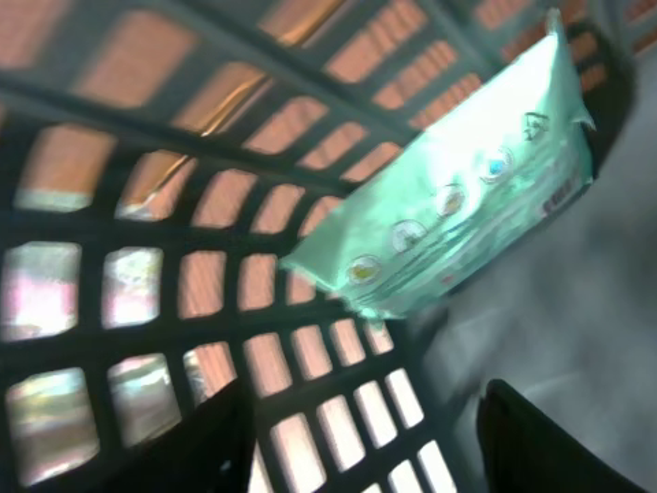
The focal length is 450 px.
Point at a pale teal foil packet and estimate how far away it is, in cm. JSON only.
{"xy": [494, 166], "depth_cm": 13.8}
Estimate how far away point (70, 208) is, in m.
0.115
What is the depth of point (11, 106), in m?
0.092
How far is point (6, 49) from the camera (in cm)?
8.3
